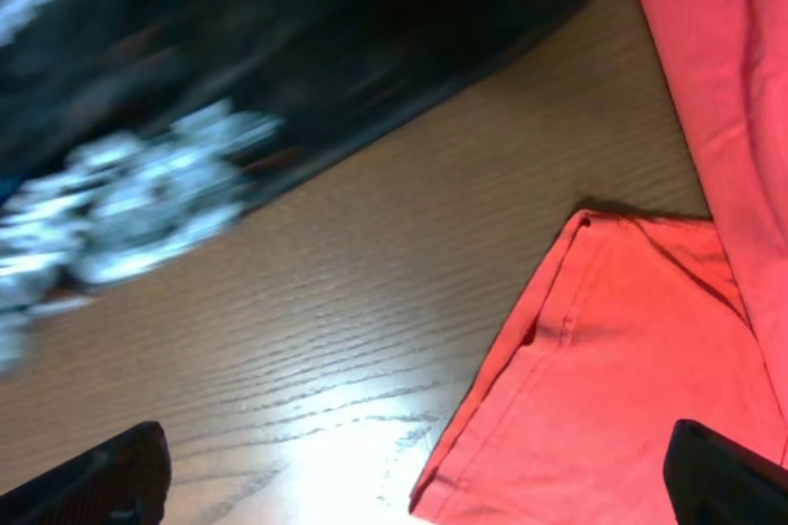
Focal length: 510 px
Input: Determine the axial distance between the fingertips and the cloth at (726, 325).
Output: I'd say 146 millimeters.
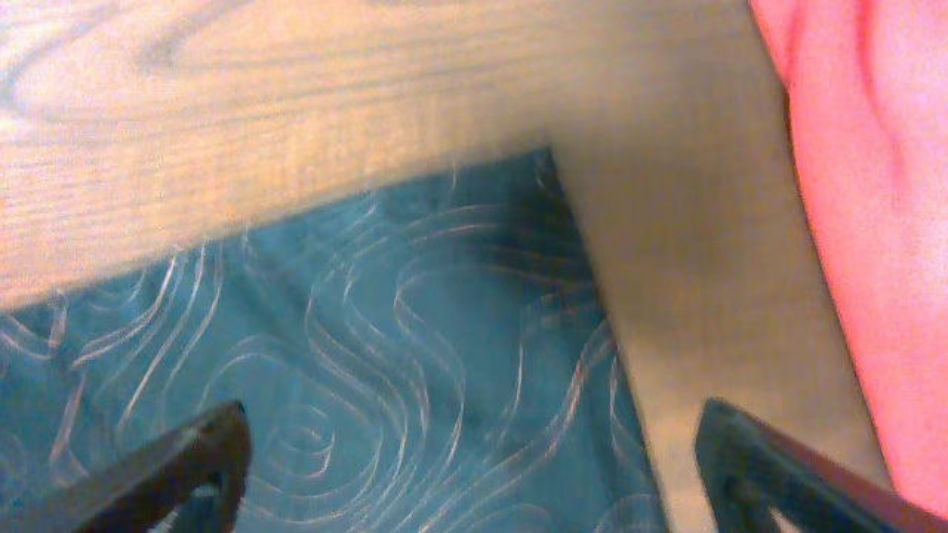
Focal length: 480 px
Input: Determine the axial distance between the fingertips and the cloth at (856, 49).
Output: I'd say 127 millimeters.
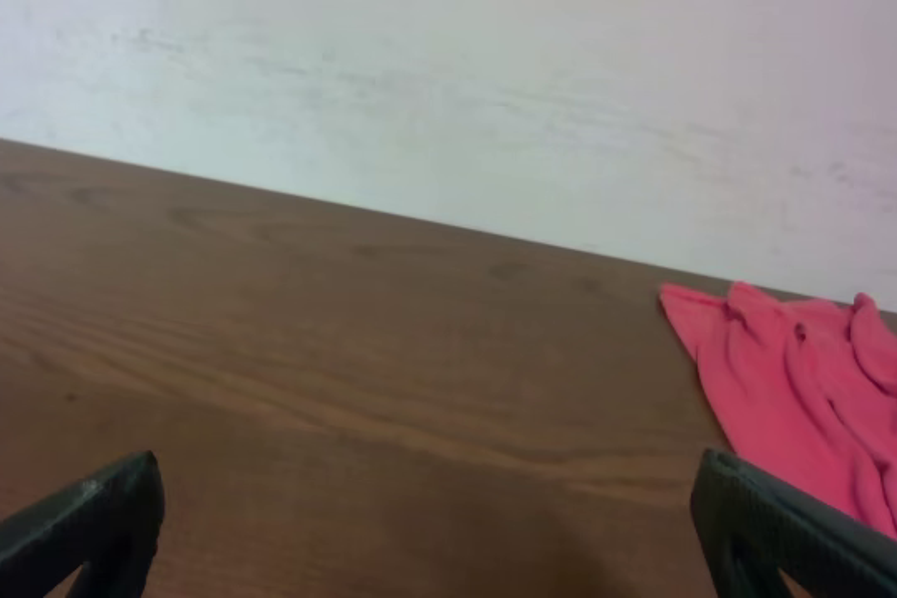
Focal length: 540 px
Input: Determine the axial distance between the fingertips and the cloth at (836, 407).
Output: I'd say 250 millimeters.
